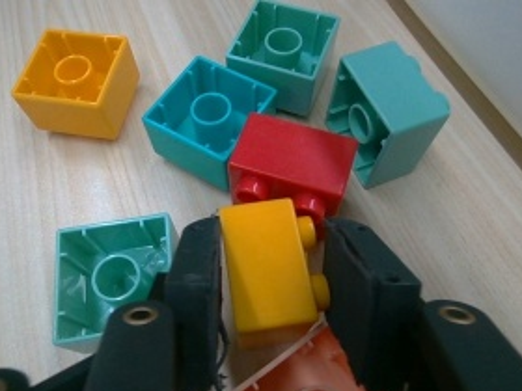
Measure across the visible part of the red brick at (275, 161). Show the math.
Physical size: about 3.1 cm
Opposite edges: (237, 145), (343, 191)
Size in pixels = sqrt((343 - 237)^2 + (191 - 145)^2) = 116 px
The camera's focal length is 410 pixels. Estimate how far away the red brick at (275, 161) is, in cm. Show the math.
Distance = focal length * physical size / size in pixels = 410 * 3.1 / 116 = 11.0 cm
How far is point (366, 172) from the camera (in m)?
0.136
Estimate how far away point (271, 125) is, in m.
0.113
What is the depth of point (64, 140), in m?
0.152
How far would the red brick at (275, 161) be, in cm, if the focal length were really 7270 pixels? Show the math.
Distance = focal length * physical size / size in pixels = 7270 * 3.1 / 116 = 194.3 cm
